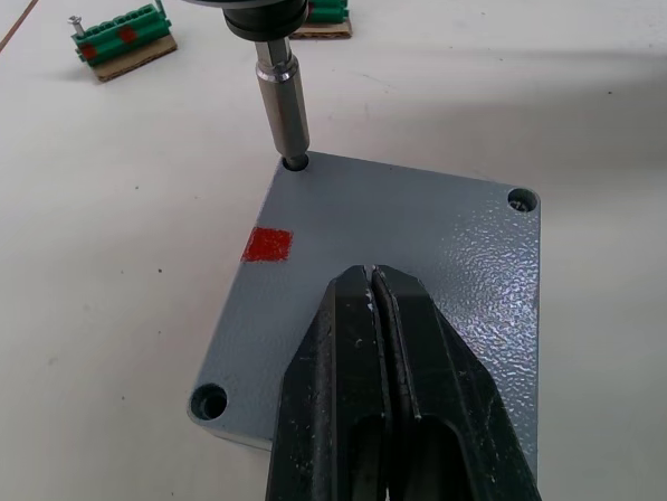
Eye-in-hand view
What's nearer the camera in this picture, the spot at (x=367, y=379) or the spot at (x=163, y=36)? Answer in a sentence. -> The spot at (x=367, y=379) is closer to the camera.
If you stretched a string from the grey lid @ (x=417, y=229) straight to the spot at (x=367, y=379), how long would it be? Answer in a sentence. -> The distance is about 2.3 in.
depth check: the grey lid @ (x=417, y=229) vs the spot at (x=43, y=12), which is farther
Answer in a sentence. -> It would be the spot at (x=43, y=12).
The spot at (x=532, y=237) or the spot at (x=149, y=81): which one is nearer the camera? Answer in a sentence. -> The spot at (x=532, y=237) is closer.
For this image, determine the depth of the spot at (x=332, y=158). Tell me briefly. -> Estimated at 5.0 in.
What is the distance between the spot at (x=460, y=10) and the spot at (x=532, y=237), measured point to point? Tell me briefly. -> Close to 7.0 in.
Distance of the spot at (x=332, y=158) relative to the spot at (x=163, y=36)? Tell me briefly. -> ~6.1 in
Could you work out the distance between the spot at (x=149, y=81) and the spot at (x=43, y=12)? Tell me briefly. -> About 3.6 in, straight-line.
